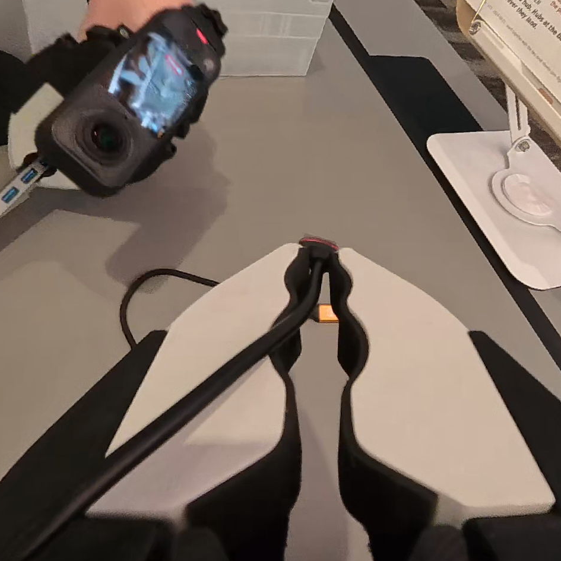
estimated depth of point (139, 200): 42.1 cm.
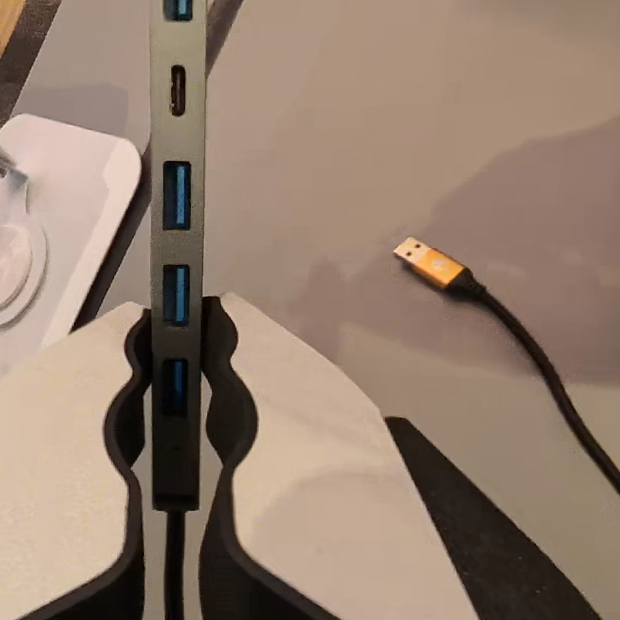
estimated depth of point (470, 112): 31.7 cm.
